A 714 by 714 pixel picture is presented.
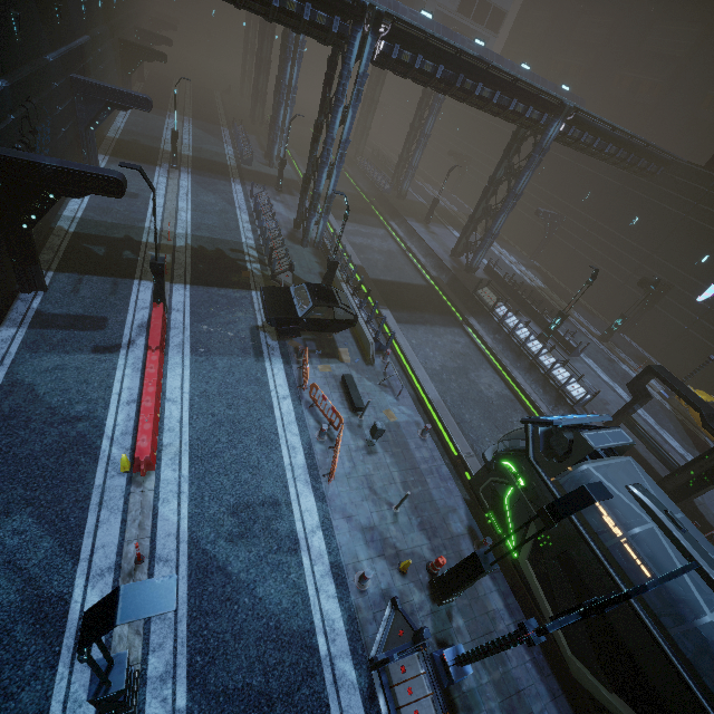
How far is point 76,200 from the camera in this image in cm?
1897

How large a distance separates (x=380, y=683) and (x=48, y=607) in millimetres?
7368

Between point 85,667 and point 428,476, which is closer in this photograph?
point 85,667

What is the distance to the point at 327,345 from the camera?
54.7 feet

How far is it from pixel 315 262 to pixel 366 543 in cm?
1664

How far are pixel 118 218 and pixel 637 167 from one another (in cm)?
3591

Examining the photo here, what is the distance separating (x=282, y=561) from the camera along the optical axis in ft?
31.0

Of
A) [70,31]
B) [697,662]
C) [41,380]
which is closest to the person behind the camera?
[697,662]

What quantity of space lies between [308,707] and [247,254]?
62.9 feet

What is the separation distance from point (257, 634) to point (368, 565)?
3.26 metres

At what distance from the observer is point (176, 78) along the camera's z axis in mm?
48594

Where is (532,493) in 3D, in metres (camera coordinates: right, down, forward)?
(5.14, 4.00, 10.44)

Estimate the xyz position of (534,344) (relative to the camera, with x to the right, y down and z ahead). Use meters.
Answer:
(11.13, -0.80, 22.33)

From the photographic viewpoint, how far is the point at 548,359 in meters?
21.4

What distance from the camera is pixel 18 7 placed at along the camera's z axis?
13148 mm

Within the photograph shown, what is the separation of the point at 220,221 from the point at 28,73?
9.87m

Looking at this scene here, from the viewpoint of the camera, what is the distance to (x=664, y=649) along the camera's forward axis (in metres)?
7.46

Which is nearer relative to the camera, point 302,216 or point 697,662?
point 697,662

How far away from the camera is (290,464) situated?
11.6 metres

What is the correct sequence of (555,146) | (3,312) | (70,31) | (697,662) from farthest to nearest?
(555,146)
(70,31)
(3,312)
(697,662)

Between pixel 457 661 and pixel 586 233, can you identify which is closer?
pixel 457 661

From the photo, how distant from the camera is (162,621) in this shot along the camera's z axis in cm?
782

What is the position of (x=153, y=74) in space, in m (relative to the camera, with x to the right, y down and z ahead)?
(-26.32, -36.56, 46.16)
